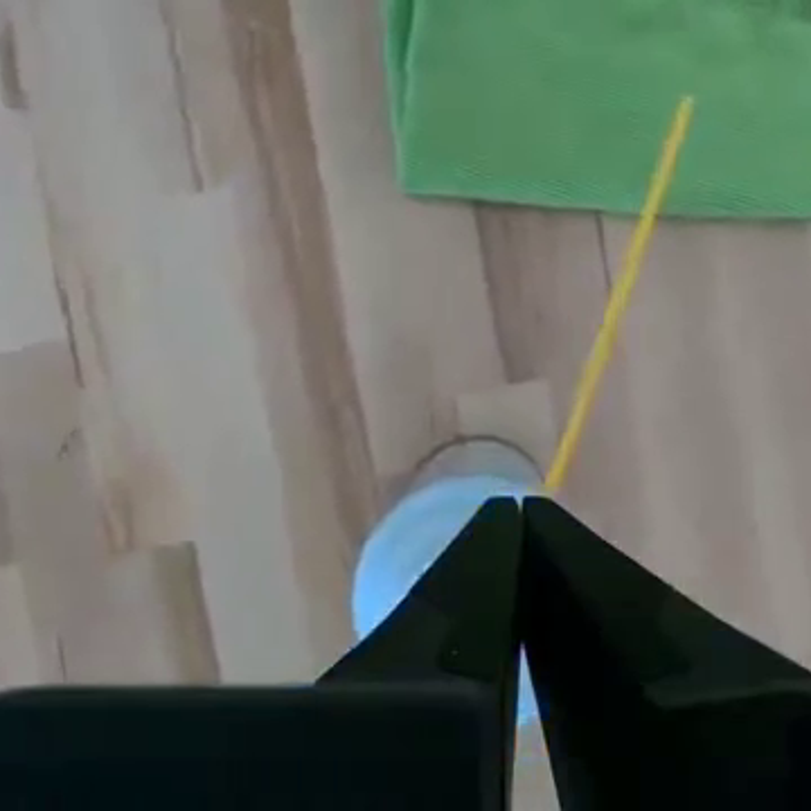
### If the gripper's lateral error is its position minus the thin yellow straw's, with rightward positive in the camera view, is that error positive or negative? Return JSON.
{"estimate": "negative"}

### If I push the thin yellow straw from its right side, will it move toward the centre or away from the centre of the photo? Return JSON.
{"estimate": "toward the centre"}

